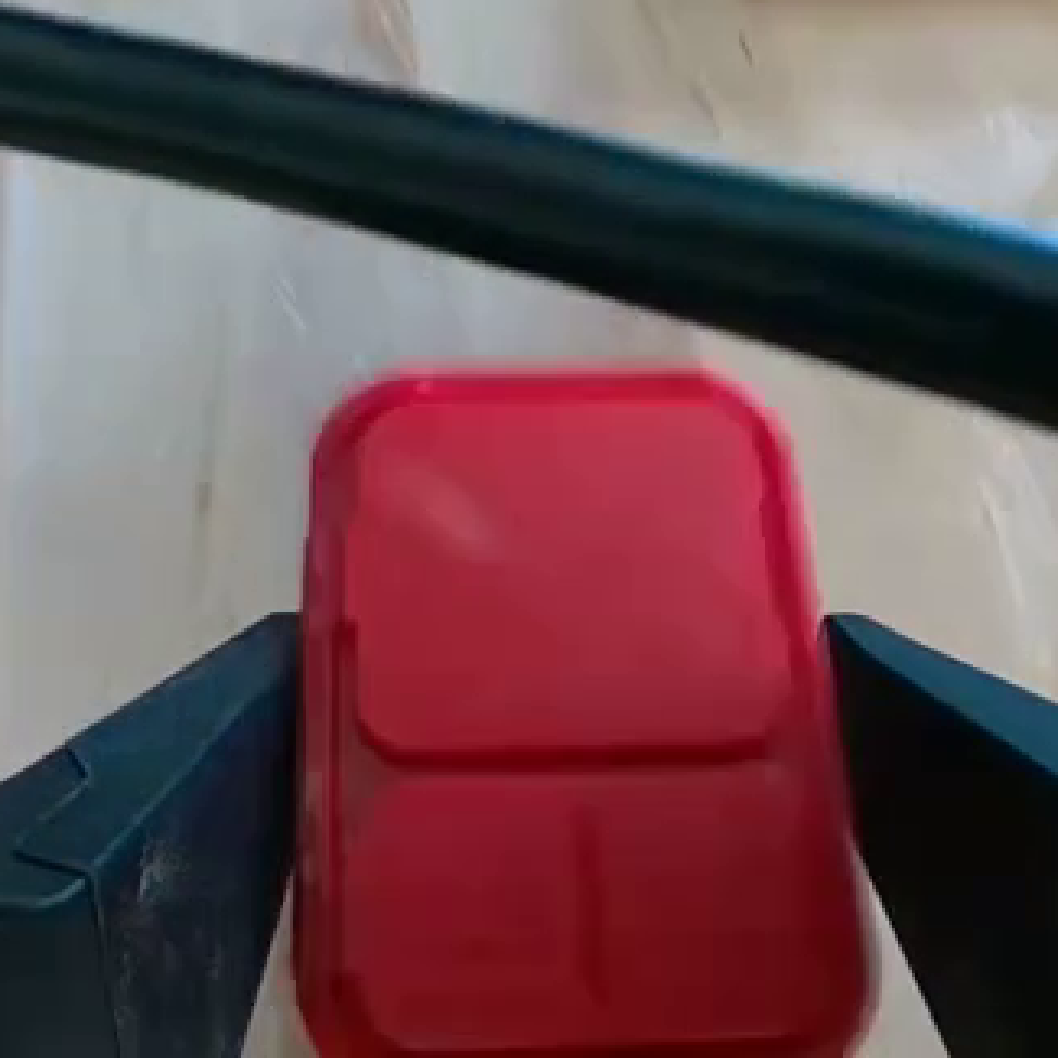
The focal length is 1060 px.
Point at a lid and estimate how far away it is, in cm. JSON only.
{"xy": [359, 704], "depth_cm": 9.1}
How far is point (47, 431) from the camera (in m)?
0.19
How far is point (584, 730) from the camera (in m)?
0.09
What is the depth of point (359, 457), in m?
0.10
